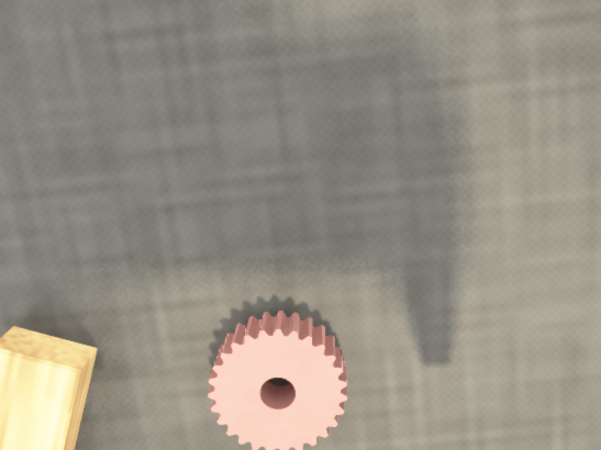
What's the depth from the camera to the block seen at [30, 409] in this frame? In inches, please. 5.8 in
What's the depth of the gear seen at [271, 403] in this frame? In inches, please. 5.9 in
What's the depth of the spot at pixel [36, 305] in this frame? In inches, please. 6.1 in
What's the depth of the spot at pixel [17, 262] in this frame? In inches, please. 6.0 in
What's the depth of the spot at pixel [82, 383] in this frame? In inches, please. 5.9 in
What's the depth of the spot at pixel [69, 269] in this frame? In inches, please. 6.0 in
